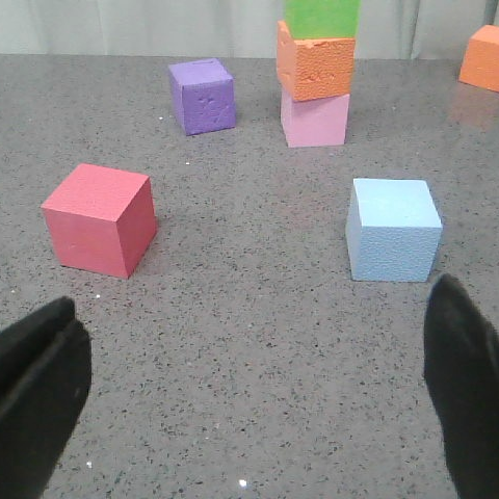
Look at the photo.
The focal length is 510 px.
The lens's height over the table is 298 millimeters.
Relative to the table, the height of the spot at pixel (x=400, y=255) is 28 millimeters.
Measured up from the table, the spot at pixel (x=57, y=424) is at 214 millimeters.
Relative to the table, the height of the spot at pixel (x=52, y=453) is 212 millimeters.
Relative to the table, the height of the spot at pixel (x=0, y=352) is 235 millimeters.
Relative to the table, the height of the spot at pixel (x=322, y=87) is 72 millimeters.
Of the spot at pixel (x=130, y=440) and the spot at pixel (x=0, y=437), the spot at pixel (x=130, y=440) is lower.
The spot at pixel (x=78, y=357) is 218 millimeters above the table.
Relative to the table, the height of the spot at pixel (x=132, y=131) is 0 millimeters.
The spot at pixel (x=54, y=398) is 219 millimeters above the table.
